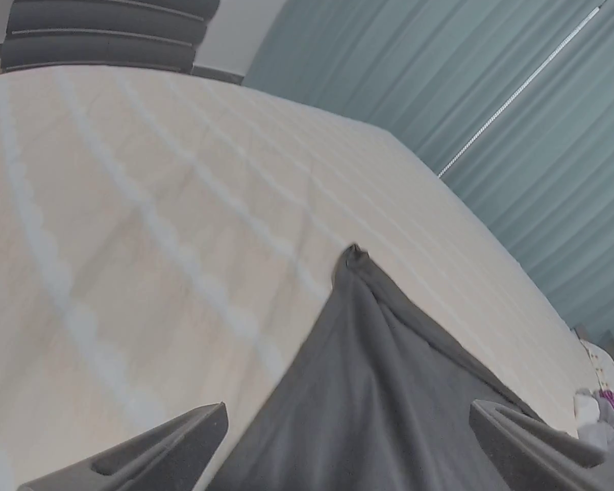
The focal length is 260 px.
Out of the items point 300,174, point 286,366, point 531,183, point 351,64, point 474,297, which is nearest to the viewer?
point 286,366

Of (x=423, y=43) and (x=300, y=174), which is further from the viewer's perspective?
(x=423, y=43)

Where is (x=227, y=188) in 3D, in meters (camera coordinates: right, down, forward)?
(-0.076, -0.054, 0.251)

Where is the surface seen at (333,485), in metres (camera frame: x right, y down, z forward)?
(0.009, 0.127, 0.106)

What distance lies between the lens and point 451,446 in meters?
0.151

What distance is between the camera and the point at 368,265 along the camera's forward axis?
0.254 meters

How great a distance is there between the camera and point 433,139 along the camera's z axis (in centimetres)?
135.4

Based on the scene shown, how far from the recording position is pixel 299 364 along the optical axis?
0.158 metres

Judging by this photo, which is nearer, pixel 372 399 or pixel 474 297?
pixel 372 399

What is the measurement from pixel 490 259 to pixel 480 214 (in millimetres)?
820

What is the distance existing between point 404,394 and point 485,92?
1.589 m

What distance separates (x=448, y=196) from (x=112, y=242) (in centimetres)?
105.5

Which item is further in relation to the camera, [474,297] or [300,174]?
[474,297]

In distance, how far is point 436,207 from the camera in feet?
2.173

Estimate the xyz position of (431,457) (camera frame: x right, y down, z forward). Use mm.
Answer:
(82, 146, 134)

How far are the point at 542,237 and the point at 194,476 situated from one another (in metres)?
1.698

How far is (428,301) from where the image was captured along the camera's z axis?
295 millimetres

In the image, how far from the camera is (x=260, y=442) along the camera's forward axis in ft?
0.374

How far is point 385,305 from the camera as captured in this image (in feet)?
0.767

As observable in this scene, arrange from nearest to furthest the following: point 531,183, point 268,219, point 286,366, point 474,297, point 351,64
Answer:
point 286,366 → point 268,219 → point 474,297 → point 531,183 → point 351,64

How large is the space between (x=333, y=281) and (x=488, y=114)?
4.903ft

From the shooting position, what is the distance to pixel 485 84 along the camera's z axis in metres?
1.104

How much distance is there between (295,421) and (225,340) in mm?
61
